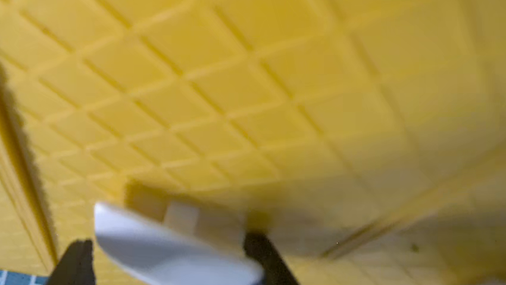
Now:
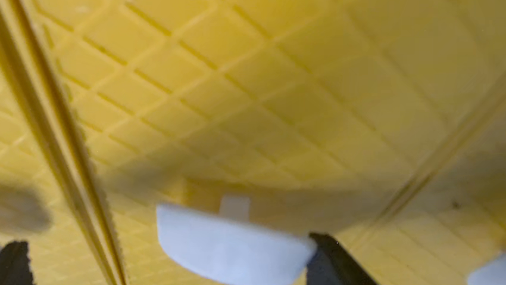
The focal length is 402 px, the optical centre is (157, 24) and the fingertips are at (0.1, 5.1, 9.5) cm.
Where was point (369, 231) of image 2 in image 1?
[320, 259]
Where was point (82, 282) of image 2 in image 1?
[14, 255]
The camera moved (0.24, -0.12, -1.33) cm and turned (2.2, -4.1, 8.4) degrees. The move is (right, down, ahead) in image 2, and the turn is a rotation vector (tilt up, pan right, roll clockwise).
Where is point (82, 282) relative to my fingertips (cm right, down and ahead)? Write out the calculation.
In image 1: (14, 255)
Lens distortion: small, but non-square pixels can throw off triangulation
Depth by eye ≈ 18.1 cm
Right of the camera ≈ -3.4 cm
Down from the camera ≈ 10.8 cm
From the fingertips = (right, down, depth) - fingertips = (-3.4, 10.8, 18.1) - (0.1, 5.1, 9.5) = (-3.5, 5.7, 8.6) cm
If I closed now, would that point be between the fingertips? no
